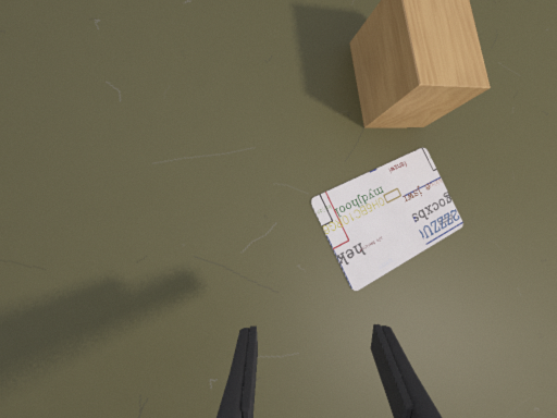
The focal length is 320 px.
Distance from the claw tips to the spot at pixel x=364, y=298 is estimated at 3 inches.
To line up with the card, the gripper must shift right.
You point straight at the block after moving 2 inches right and 3 inches up.
